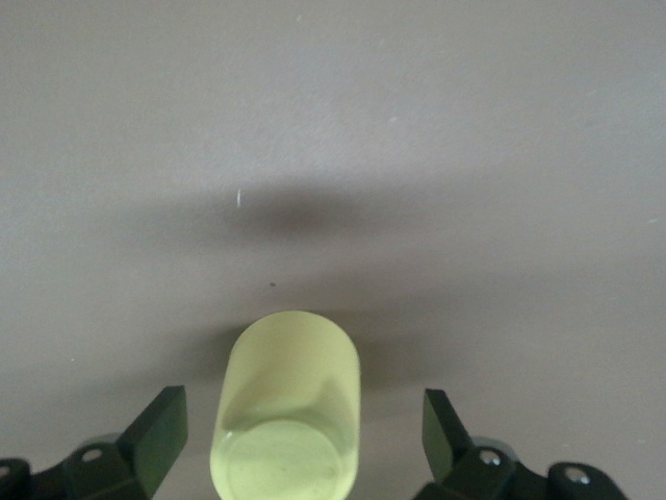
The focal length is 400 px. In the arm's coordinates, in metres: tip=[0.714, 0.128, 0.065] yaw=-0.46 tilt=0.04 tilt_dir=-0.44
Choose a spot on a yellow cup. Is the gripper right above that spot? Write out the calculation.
Yellow cup: at (285, 438)
Spot straight below the gripper: (309, 398)
Error right in the image ≈ -0.008 m
Error up in the image ≈ -0.006 m
Image right, in the arm's axes = (cos(yaw), sin(yaw)) = (cos(-0.46), sin(-0.46)) = (0.896, -0.444)
Image up, in the arm's axes = (-sin(yaw), cos(yaw)) = (0.444, 0.896)
Move = error right · image right + error up · image up = -0.008 · (0.896, -0.444) + (-0.006) · (0.444, 0.896) = (-0.010, -0.002) m
New position = tip + move = (0.714, 0.128) + (-0.010, -0.002) = (0.704, 0.126) m
Length of the move = √((-0.010)² + (-0.002)²) = 0.010 m
Lined up (within 0.02 m)? 0.010 < 0.02, so yes
